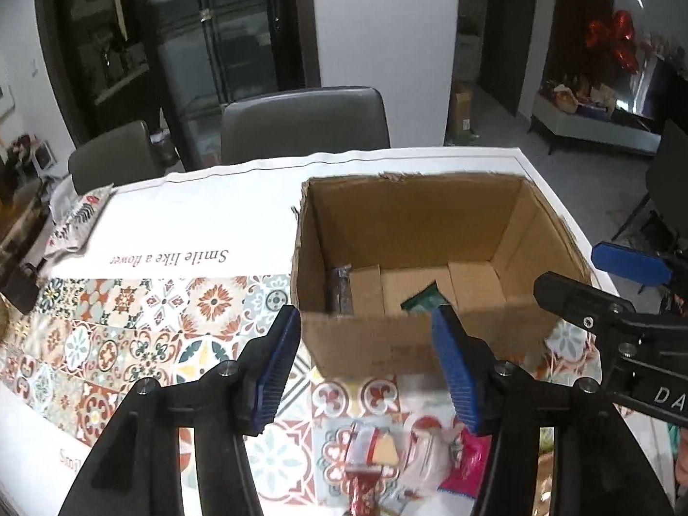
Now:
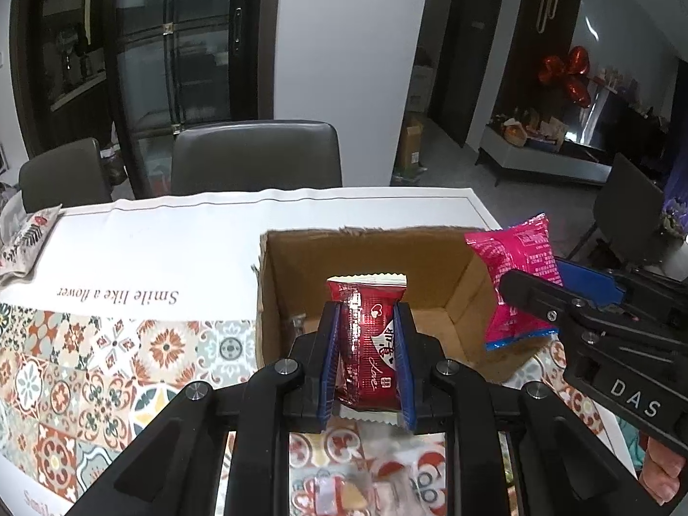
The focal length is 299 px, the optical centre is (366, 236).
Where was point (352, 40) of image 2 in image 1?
[392, 10]
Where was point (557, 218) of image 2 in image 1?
[610, 188]
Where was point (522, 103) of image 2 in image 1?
[571, 70]
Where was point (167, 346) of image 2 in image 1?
[215, 301]
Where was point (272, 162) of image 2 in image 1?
[319, 128]
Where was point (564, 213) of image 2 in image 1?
[617, 184]
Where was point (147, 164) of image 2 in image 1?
[198, 144]
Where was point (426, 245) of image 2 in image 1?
[466, 192]
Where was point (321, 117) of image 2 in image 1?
[366, 83]
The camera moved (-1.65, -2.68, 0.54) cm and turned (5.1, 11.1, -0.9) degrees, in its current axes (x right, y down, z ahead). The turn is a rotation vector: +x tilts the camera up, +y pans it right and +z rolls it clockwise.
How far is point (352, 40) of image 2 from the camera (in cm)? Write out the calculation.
Same point in image 1: (392, 10)
Lens distortion: too large to triangulate
Depth: about 101.4 cm
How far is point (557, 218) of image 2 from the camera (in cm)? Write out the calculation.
Same point in image 1: (610, 188)
Lens distortion: too large to triangulate
Depth: about 203.1 cm
